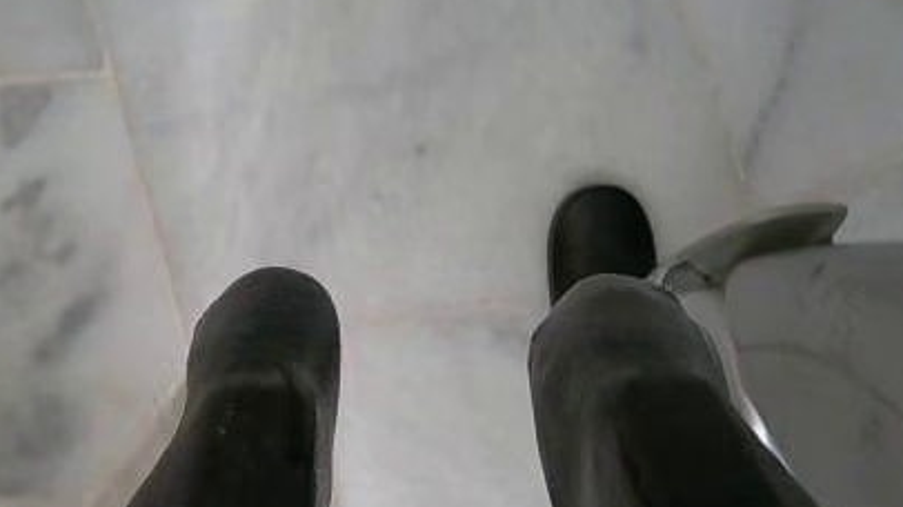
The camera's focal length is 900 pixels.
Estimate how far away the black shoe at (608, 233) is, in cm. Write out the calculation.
Physical size ≈ 6.6 cm
Edges: (550, 250), (649, 222)
Apparent size = √((649 - 550)² + (250 - 222)²) = 103 px
Depth = focal length · physical size / apparent size = 900 · 6.6 / 103 = 57.7 cm
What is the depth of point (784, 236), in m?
0.255
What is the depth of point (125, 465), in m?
0.670
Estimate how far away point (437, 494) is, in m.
0.645
